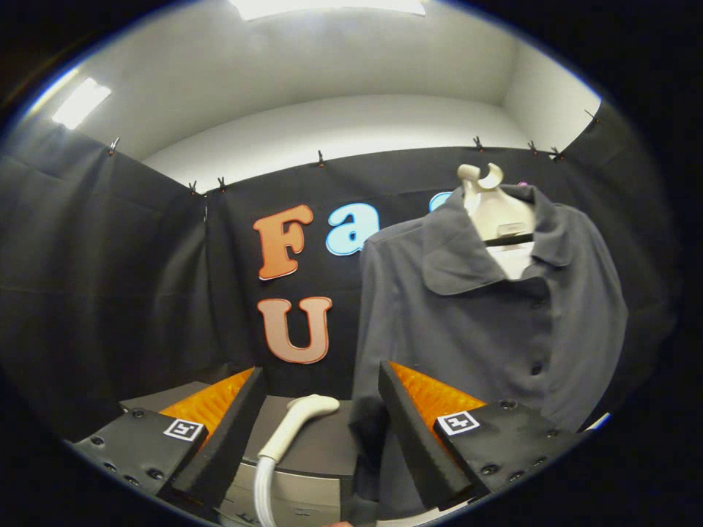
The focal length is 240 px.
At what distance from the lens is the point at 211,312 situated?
988mm

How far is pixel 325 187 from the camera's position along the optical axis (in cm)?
107.1

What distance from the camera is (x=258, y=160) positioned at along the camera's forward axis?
145.2 cm

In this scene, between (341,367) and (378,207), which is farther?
(378,207)

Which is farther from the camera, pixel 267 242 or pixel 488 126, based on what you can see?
pixel 488 126

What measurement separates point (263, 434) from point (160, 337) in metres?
0.71

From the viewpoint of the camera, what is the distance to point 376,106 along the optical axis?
4.729ft

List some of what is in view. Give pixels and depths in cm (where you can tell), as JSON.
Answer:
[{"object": "dark grey collared shirt", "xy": [485, 329], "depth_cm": 22.9}, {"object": "black cloth wall", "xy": [97, 293]}, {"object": "pale hanger", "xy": [493, 208]}]

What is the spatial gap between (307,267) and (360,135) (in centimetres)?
111.2

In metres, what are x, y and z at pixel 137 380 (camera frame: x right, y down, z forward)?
(-0.754, 0.488, 0.497)

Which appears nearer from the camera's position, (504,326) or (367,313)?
(504,326)

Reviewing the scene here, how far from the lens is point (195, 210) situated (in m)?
1.05

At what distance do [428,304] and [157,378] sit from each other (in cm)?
100.3

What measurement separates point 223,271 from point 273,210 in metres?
0.42

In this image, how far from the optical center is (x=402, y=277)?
0.895 ft

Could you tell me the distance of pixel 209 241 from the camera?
1061mm

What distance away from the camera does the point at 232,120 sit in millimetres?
1654

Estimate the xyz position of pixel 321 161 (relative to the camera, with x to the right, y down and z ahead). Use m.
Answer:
(-0.132, -0.592, 1.104)
